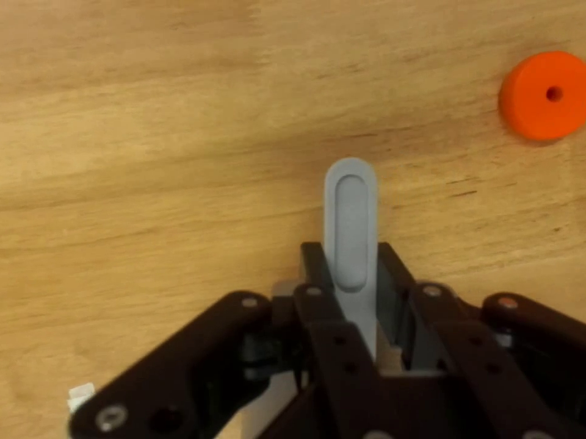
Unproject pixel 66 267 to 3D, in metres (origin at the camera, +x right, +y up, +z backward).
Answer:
(-0.106, -0.023, -0.202)

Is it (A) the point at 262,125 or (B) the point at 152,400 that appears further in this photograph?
(A) the point at 262,125

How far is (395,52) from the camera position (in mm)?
201

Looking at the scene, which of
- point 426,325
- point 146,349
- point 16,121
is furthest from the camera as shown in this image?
point 146,349

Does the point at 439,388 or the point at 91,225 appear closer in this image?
the point at 439,388

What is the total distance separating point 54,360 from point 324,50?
192mm

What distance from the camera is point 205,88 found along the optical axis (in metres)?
0.196

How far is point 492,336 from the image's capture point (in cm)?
10.2

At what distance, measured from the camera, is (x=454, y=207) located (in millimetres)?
213

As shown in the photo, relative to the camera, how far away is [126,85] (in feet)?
0.633

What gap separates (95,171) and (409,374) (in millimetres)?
161

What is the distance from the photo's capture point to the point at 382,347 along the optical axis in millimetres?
219

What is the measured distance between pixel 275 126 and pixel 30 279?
0.440 feet

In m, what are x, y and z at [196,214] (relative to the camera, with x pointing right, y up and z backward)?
(-0.044, 0.002, -0.204)

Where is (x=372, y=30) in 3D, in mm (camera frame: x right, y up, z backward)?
(34, 83, -199)

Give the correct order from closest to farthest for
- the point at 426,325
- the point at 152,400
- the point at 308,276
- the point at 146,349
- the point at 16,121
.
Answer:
1. the point at 152,400
2. the point at 426,325
3. the point at 308,276
4. the point at 16,121
5. the point at 146,349

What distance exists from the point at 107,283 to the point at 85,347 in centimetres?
3.4

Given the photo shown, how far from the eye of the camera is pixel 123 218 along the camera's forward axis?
0.660 feet

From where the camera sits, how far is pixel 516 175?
8.41 inches

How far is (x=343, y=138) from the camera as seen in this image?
204mm

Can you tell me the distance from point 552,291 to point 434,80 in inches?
4.57

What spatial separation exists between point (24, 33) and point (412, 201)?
187mm

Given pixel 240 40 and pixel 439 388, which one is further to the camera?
pixel 240 40
